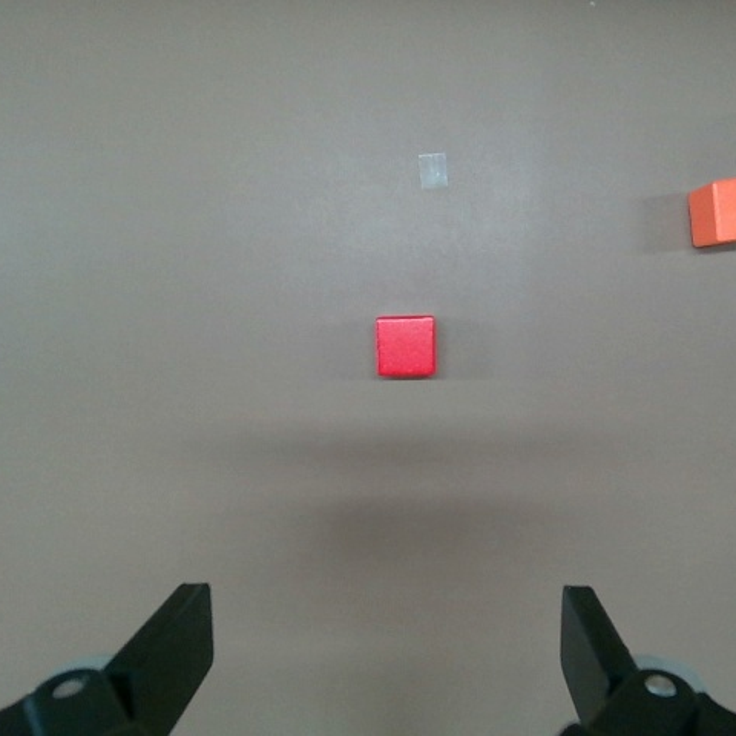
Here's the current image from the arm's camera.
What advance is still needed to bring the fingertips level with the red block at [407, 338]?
34.5 cm
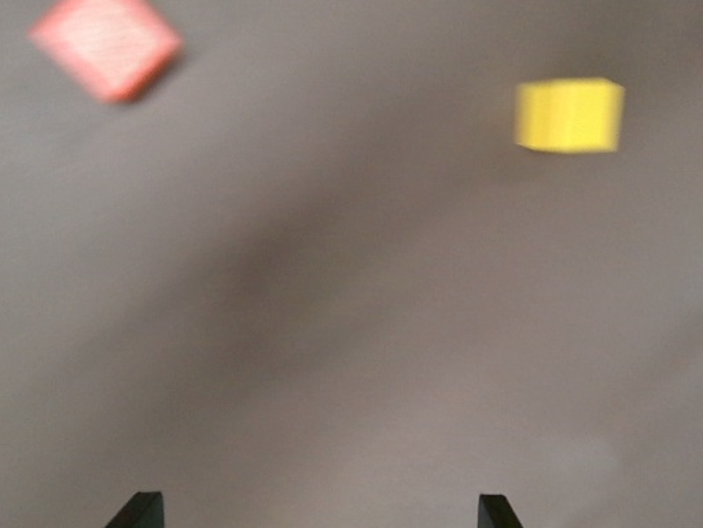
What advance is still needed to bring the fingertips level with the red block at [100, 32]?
15.2 cm
